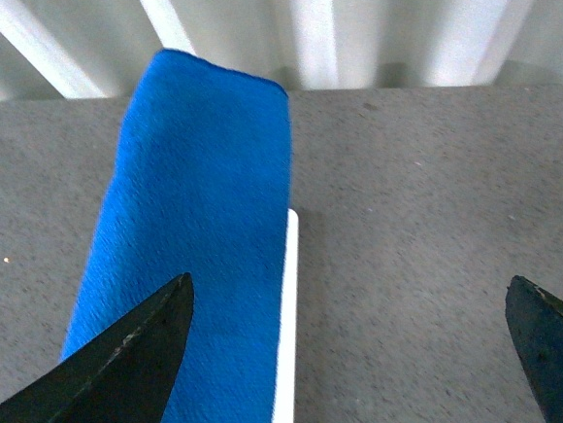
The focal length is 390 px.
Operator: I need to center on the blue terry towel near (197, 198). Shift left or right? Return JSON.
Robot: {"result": "left"}
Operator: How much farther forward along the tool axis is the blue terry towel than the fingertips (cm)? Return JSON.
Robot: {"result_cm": 12.1}
